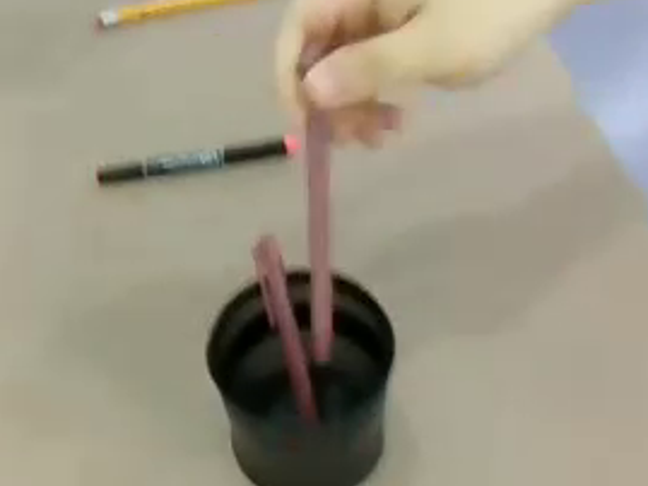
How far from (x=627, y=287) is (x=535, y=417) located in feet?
0.351

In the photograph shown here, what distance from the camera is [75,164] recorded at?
58.1 cm

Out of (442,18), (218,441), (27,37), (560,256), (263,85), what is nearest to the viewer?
(442,18)

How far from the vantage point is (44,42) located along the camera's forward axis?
0.661 metres

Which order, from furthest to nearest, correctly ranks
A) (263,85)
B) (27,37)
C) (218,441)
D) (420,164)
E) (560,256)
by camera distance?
(27,37) → (263,85) → (420,164) → (560,256) → (218,441)

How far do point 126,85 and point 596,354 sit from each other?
37.6cm

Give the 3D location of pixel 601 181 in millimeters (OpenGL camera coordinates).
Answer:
(184, 41, -560)

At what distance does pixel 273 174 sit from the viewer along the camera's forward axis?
0.569 m

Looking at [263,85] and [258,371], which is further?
[263,85]

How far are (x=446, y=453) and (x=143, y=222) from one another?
0.240m

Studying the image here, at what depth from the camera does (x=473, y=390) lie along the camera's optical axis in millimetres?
476

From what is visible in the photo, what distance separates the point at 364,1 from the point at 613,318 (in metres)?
0.245

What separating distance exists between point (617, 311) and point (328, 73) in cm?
25.7

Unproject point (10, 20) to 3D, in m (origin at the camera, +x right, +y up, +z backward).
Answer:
(-0.254, 0.189, -0.679)

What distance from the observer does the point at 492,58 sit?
36.0 cm

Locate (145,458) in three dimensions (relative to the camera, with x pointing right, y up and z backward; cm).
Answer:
(-9.4, -11.7, -45.6)

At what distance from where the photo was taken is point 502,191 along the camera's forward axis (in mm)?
557

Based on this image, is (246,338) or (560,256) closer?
(246,338)

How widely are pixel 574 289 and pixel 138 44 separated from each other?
14.55 inches

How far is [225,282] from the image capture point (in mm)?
522

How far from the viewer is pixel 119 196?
1.847 feet

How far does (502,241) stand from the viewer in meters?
0.535

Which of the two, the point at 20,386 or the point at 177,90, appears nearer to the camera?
the point at 20,386
